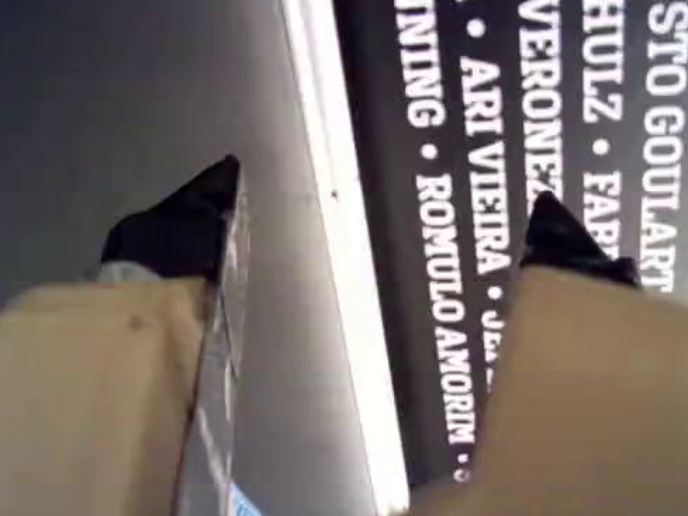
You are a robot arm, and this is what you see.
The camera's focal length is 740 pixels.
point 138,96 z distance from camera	36.2 centimetres
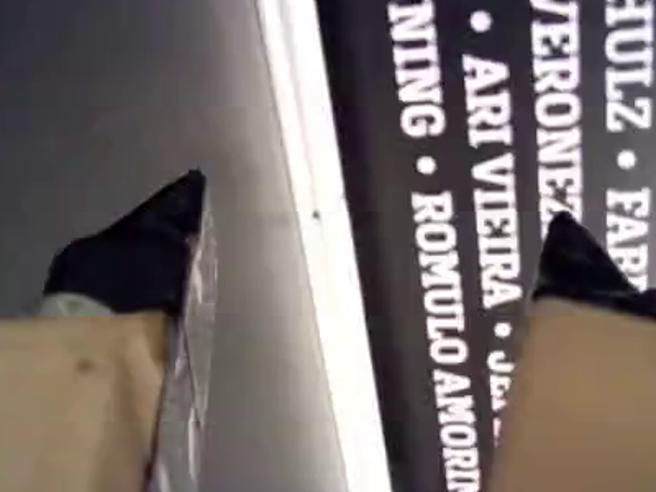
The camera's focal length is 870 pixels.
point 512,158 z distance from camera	55.2 centimetres
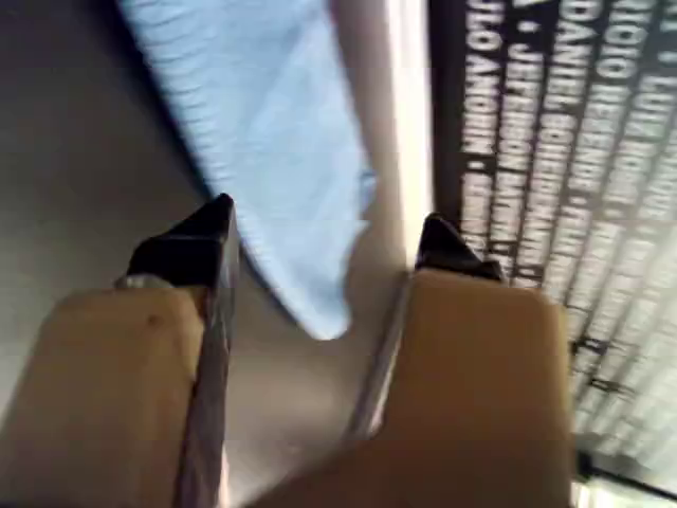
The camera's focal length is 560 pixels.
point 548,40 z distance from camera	55.0 centimetres
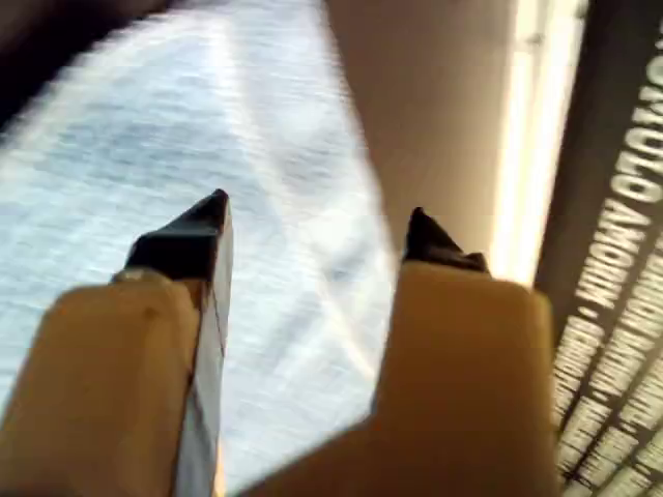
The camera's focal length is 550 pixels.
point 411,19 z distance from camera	21.1 centimetres
